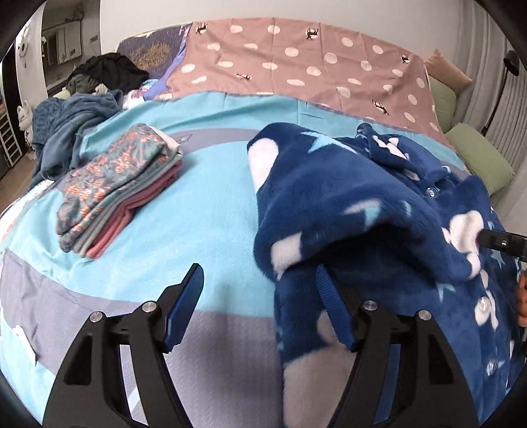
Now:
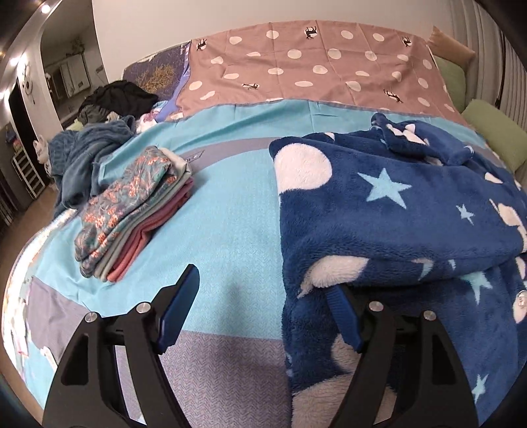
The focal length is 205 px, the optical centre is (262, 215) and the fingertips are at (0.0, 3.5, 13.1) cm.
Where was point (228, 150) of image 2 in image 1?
[215, 137]
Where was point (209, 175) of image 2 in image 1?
[198, 159]
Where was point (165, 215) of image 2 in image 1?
[150, 194]
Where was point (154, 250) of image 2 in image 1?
[140, 227]
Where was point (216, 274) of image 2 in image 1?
[207, 254]
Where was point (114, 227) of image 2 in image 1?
[99, 202]
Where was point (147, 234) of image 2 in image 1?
[130, 211]
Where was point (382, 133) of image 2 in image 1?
[367, 143]
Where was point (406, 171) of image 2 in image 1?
[385, 181]
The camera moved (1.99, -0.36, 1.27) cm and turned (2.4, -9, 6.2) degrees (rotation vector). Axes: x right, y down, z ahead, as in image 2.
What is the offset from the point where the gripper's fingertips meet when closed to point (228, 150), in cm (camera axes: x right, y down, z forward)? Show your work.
Same point in image 1: (215, 137)
Lens distortion: too large to triangulate
Depth ≈ 33.5 cm
Right of the camera ≈ -5.8 cm
Down from the camera ≈ -11.0 cm
From the fingertips = (right, down, depth) − fingertips = (-5.8, -11.0, 33.5) − (0.0, 3.5, 13.1) = (-5.8, -14.5, 20.4) cm
If I closed now, would that point be between the fingertips? no
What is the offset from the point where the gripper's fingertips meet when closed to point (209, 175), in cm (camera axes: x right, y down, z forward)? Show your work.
Same point in image 1: (198, 159)
Lens distortion: too large to triangulate
Depth ≈ 27.8 cm
Right of the camera ≈ -7.4 cm
Down from the camera ≈ -5.6 cm
From the fingertips = (right, down, depth) − fingertips = (-7.4, -5.6, 27.8) − (0.0, 3.5, 13.1) = (-7.4, -9.1, 14.7) cm
If I closed now, would that point be between the fingertips? no
